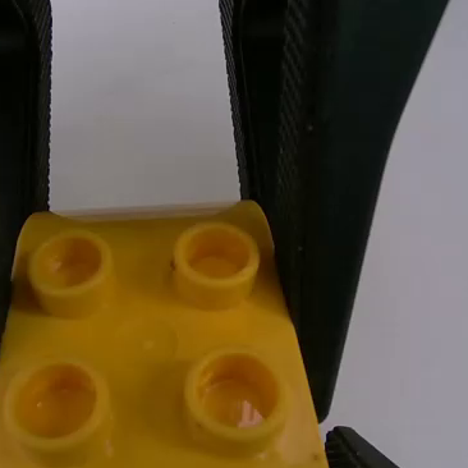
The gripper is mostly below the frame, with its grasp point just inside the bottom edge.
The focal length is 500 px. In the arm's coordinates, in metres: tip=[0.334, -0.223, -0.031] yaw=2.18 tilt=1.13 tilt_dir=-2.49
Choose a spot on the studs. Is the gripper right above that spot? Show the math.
Studs: at (215, 264)
Spot straight below the gripper: (168, 462)
Gap right in the picture ≈ 0.009 m
Gap up in the picture ≈ 0.006 m
Picture right, in the arm's axes = (cos(yaw), sin(yaw)) = (cos(2.18), sin(2.18)) = (-0.572, 0.820)
Picture up, in the arm's axes = (-sin(yaw), cos(yaw)) = (-0.820, -0.572)
Move = gap right * picture right + gap up * picture up = 0.009 * (-0.572, 0.820) + 0.006 * (-0.820, -0.572) = (-0.010, 0.004) m
Target = tip + move = (0.334, -0.223) + (-0.010, 0.004) = (0.324, -0.219) m
Distance to move = sqrt((-0.010)^2 + 0.004^2) = 0.011 m
Lined up (within 0.02 m)? 0.011 < 0.02, so yes
